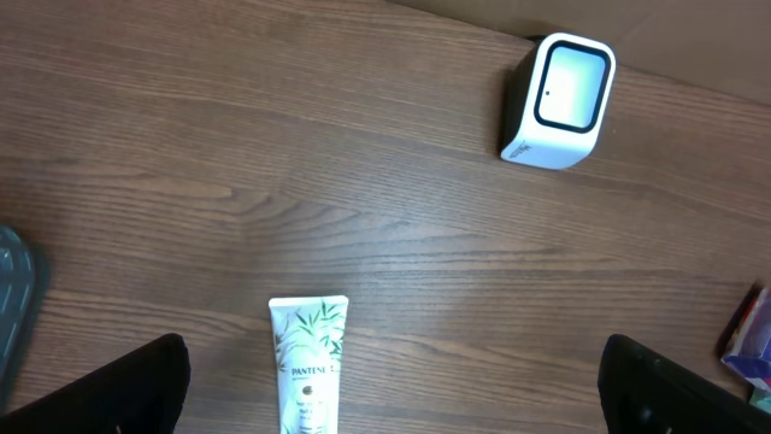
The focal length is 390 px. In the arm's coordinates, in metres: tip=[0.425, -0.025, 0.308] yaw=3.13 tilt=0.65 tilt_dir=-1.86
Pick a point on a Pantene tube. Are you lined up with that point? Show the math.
Pantene tube: at (306, 318)
Going straight down, the gripper lands at: (322, 299)
Offset right in the picture ≈ -0.016 m
Offset up in the picture ≈ -0.018 m
Picture right, in the arm's axes = (cos(yaw), sin(yaw)) = (cos(3.13), sin(3.13)) = (-1.000, 0.012)
Picture up, in the arm's axes = (-sin(yaw), cos(yaw)) = (-0.012, -1.000)
Move = offset right × picture right + offset up × picture up = -0.016 × (-1.000, 0.012) + (-0.018) × (-0.012, -1.000) = (0.016, 0.018) m
Target = tip + move = (0.425, -0.025) + (0.016, 0.018) = (0.441, -0.007) m
Length of the move = √(0.016² + 0.018²) = 0.024 m
Lined up (within 0.02 m)? 0.024 ≥ 0.02, so no
